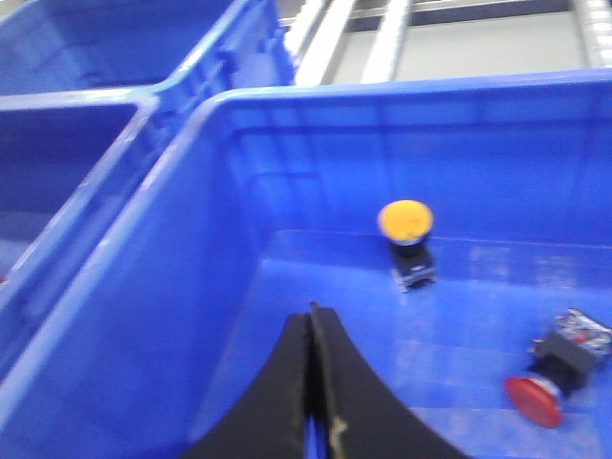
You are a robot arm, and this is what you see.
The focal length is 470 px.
Determine the physical width of the yellow-capped button seen at 404,220. Say it as you would aloud.
Thirty-seven millimetres
Say which is more distant from the camera: the red button seen at 536,404 or the blue crate seen at 77,153.
The blue crate
Can you tell how far the yellow-capped button seen at 404,220 is from the camera? Say it as you would aloud.
Three hundred thirty-one millimetres
